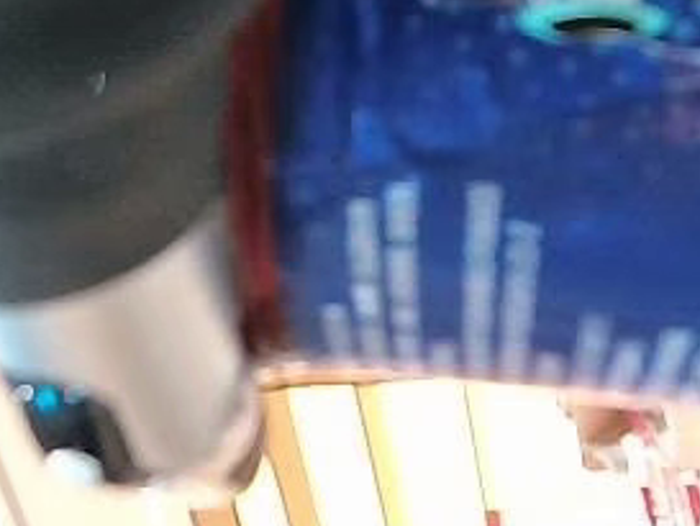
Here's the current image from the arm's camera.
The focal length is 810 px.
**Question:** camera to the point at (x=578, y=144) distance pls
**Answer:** around 73 millimetres

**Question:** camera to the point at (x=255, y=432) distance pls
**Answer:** around 97 millimetres

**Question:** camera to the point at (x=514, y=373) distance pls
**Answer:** around 88 millimetres

